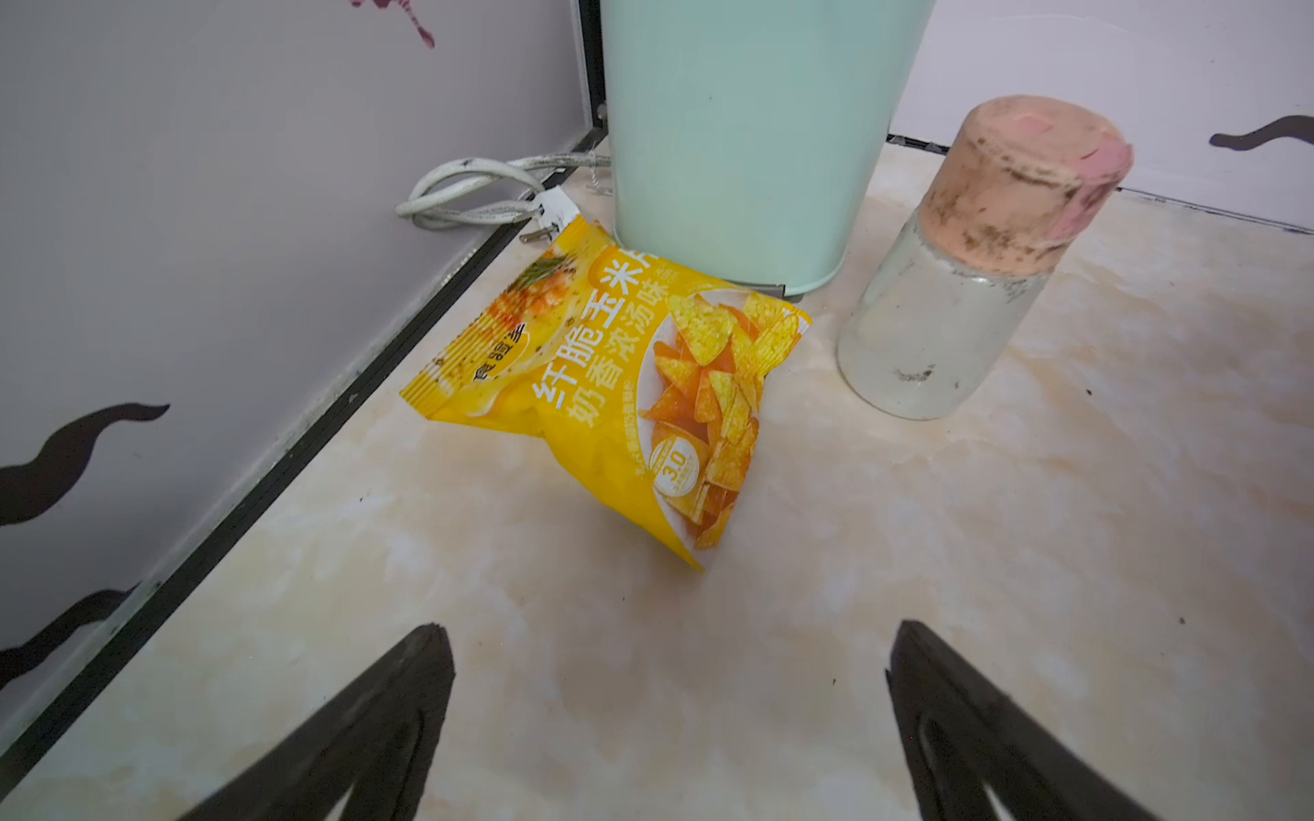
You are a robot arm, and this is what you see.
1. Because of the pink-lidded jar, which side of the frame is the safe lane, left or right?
Left
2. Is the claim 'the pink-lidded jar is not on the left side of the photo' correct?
Yes
